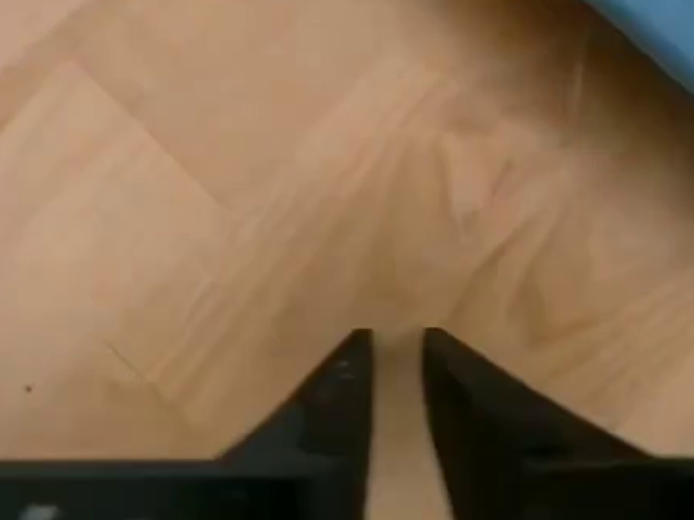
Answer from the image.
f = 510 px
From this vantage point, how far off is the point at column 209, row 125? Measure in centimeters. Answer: 10.9 cm
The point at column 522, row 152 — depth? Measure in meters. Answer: 0.112 m
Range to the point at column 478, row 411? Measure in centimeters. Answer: 6.9 cm
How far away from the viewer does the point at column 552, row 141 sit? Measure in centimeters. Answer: 11.2 cm
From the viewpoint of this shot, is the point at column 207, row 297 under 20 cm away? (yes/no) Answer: yes
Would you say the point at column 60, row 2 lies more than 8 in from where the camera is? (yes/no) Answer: no
